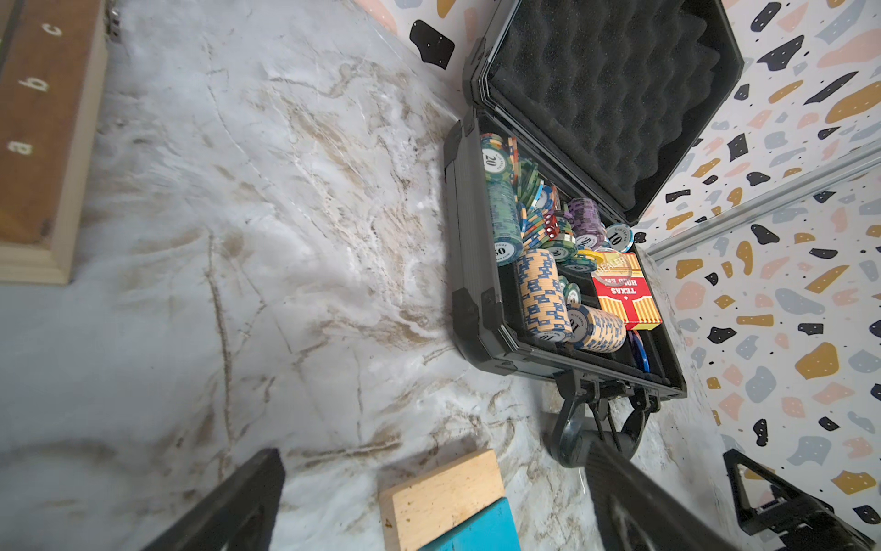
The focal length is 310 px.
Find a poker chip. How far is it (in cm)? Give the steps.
Pixel: (543, 289)
Endpoints: (521, 299), (564, 292)
Apparent span = sqrt((564 - 521)^2 + (299 - 292)^2) = 44 px
Actual span ≈ 3.3 cm
Depth = focal length * actual span / apparent span = 310 * 3.3 / 44 = 23.2 cm
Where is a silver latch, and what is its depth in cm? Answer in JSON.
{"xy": [114, 35], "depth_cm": 14.6}
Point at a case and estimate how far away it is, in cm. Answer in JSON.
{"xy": [594, 377], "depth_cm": 24.2}
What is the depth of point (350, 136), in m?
0.233
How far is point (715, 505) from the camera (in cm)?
41.3
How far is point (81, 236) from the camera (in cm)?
12.0
